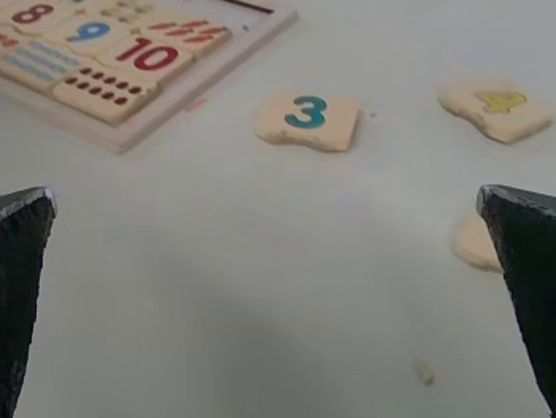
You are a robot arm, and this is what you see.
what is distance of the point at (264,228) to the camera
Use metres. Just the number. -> 0.196
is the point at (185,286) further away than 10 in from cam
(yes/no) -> No.
